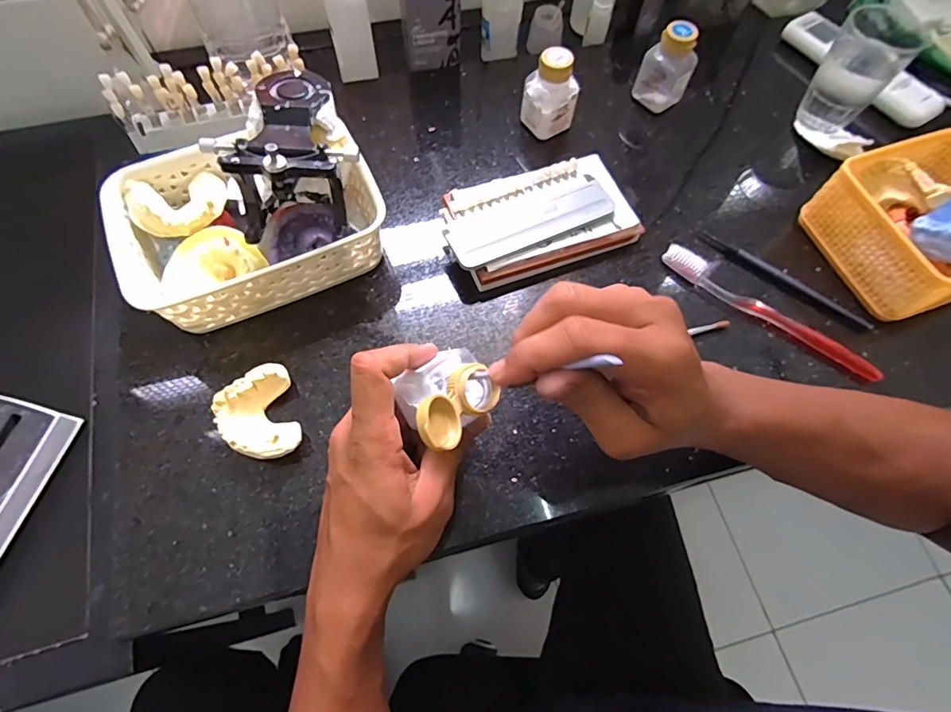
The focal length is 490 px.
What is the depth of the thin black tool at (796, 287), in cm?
42.8
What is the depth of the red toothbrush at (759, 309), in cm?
40.9
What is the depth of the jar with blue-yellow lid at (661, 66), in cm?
48.3
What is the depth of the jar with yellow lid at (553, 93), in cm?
46.3
